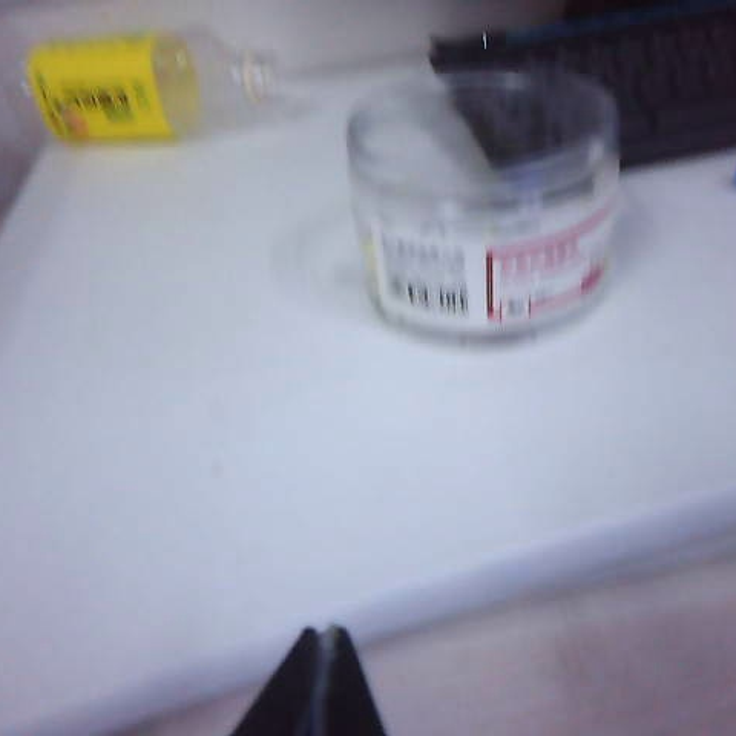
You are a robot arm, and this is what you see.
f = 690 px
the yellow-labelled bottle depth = 42.4 centimeters
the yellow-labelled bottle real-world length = 15.3 centimeters
